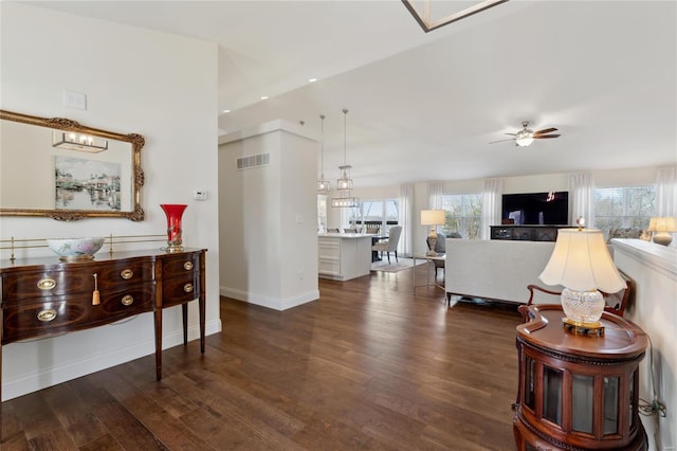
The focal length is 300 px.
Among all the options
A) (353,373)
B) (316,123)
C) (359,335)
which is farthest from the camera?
(316,123)

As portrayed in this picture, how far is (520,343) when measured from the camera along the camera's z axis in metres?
1.44

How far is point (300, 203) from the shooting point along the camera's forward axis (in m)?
4.23

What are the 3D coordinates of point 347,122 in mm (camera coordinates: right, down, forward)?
(170, -1955, 5758)

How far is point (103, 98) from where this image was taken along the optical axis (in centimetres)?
244

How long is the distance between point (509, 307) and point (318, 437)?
3.42 metres

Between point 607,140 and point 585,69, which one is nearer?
point 585,69

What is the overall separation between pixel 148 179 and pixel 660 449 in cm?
368

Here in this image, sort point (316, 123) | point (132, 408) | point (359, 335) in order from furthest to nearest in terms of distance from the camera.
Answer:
point (316, 123) → point (359, 335) → point (132, 408)

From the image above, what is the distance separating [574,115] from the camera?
497 cm

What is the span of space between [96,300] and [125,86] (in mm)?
1779

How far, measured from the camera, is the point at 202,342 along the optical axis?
8.70ft

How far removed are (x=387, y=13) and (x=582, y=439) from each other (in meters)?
3.26

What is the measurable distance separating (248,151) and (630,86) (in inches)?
205

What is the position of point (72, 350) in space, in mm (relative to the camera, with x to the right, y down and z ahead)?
(-1979, 933, 2260)

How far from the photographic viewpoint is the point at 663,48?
3.23 metres

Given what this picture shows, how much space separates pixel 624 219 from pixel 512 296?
6103 mm

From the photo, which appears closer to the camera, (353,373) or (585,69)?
(353,373)

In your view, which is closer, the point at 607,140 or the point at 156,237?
the point at 156,237

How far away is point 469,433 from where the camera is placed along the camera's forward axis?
5.49ft

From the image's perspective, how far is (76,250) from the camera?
77.0 inches

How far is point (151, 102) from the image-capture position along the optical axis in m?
2.71

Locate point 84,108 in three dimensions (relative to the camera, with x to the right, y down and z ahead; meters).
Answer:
(-1.96, -0.90, 2.34)
